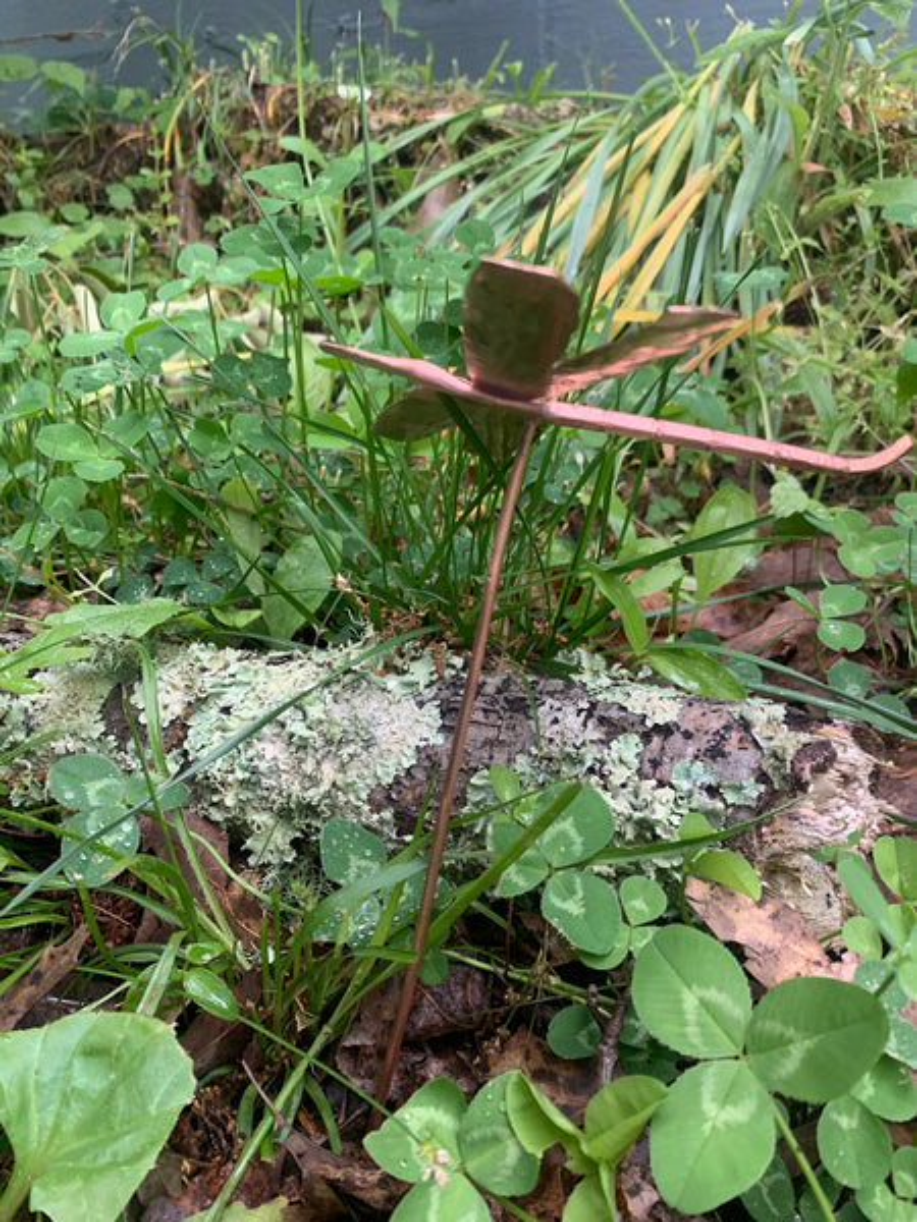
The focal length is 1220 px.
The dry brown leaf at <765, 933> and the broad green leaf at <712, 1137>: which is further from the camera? The dry brown leaf, it's more distant.
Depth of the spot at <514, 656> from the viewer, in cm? I'd say 31.0 centimetres.
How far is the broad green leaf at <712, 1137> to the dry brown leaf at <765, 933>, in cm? I'd say 6.9 centimetres.
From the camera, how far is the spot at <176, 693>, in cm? 30.3 centimetres from the camera.
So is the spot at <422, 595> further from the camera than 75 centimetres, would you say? nope
